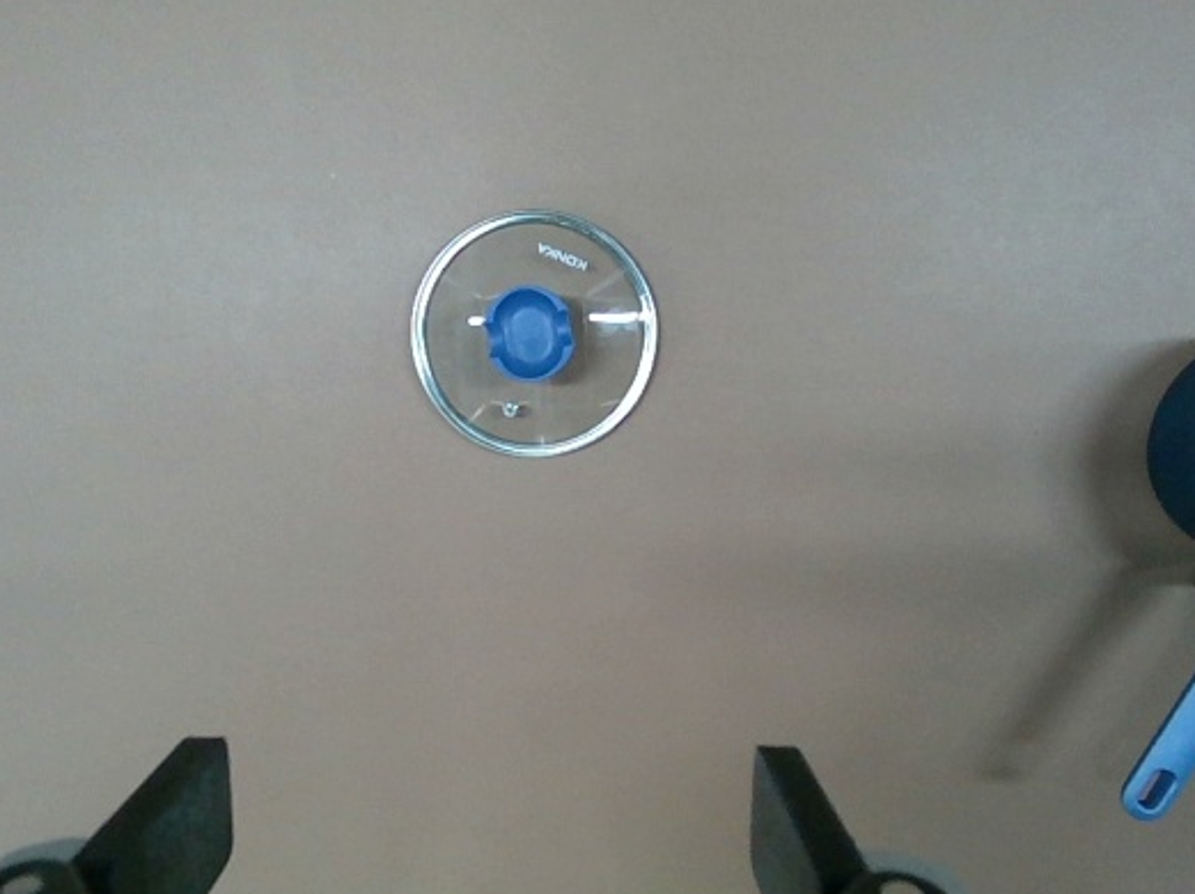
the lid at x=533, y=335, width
17.5 cm or so.

